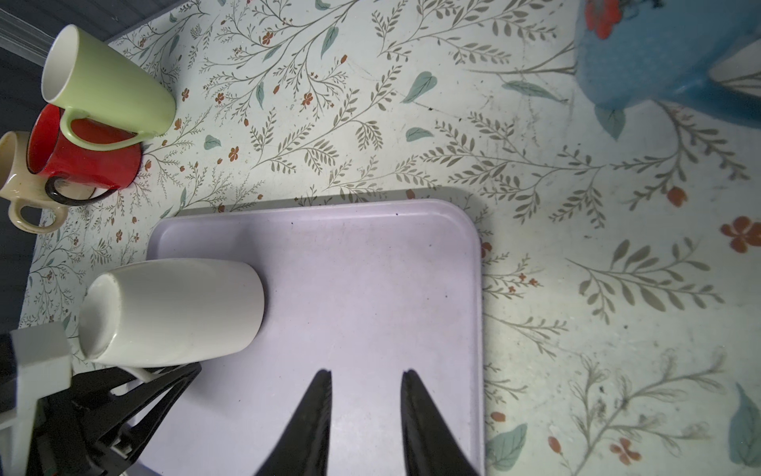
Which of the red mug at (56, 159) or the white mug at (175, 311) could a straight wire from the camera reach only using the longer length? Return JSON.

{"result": "the red mug"}

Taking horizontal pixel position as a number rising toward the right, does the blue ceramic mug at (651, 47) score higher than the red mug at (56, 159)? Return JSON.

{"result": "yes"}

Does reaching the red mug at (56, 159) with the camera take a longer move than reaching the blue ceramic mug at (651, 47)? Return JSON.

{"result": "yes"}

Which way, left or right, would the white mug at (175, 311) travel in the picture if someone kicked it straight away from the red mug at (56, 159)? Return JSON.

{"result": "right"}

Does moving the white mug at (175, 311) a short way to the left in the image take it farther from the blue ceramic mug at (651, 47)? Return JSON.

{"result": "yes"}

